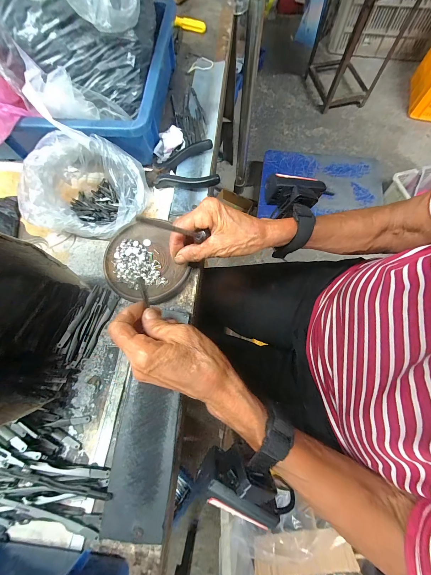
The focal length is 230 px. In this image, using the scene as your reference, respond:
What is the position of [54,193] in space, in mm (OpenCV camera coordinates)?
(-207, -121, 295)

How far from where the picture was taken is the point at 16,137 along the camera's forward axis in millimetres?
329

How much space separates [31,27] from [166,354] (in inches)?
16.05

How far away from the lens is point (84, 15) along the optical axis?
258 millimetres

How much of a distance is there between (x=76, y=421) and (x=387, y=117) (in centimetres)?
180.7

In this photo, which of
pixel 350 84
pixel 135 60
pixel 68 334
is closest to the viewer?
pixel 68 334

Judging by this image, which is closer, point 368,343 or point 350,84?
point 368,343

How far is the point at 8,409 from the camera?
21.7cm

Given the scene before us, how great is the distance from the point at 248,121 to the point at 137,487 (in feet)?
3.007

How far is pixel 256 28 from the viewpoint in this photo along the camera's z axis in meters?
0.537

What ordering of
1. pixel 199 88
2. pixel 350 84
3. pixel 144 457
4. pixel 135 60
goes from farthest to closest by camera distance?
1. pixel 350 84
2. pixel 199 88
3. pixel 135 60
4. pixel 144 457

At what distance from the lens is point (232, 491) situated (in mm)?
180

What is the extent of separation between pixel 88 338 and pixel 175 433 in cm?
14.6

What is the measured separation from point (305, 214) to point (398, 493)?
0.911ft

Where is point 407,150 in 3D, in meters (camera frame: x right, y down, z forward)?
(0.966, -0.688, 1.158)

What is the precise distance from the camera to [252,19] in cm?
51.9

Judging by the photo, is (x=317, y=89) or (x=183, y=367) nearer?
(x=183, y=367)

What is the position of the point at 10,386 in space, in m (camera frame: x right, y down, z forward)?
(-0.208, 0.101, 0.233)

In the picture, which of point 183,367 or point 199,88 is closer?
point 183,367

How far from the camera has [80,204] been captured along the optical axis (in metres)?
0.329

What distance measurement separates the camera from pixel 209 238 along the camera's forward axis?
243mm

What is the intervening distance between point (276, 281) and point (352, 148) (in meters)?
1.215

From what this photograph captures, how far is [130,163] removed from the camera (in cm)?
31.8
